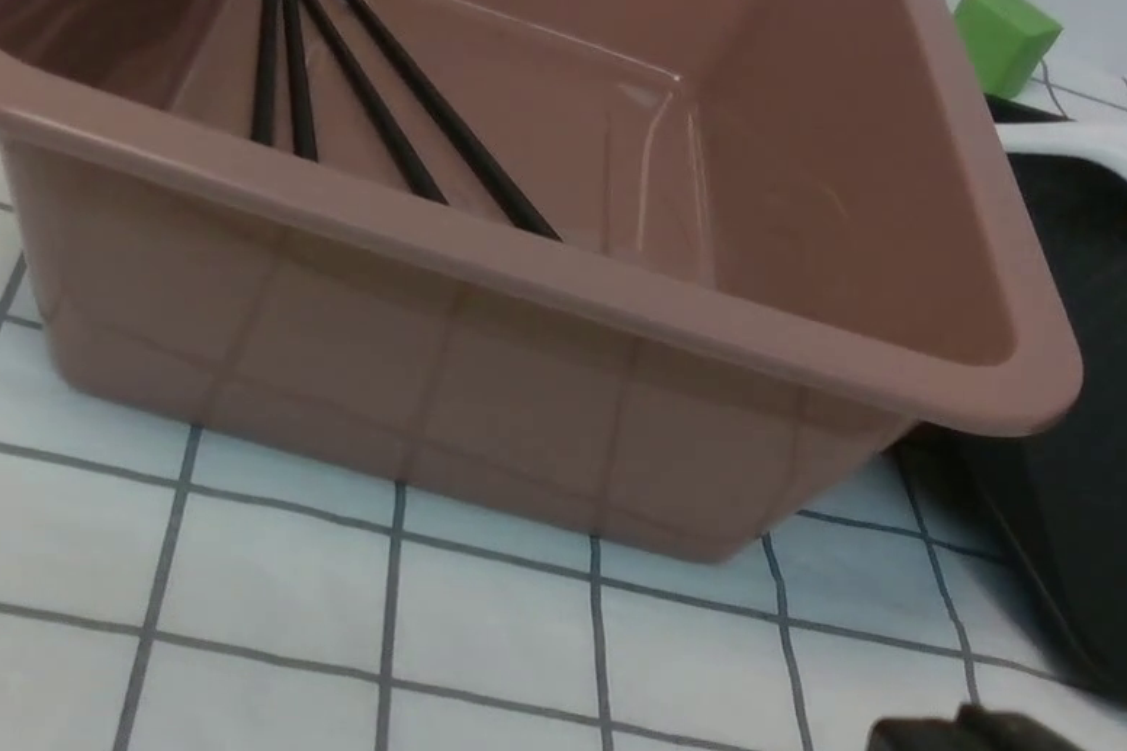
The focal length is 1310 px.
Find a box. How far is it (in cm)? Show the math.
Pixel: (442, 343)
Edge pixels: (26, 255), (1043, 255)
Size in pixels = 1043 - 26 = 1017 px
Physical size ≈ 20.7 cm
Depth = focal length · physical size / size in pixels = 1310 · 20.7 / 1017 = 26.7 cm
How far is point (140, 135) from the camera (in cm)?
21.0
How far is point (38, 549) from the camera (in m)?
0.258
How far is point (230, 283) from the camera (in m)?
0.245
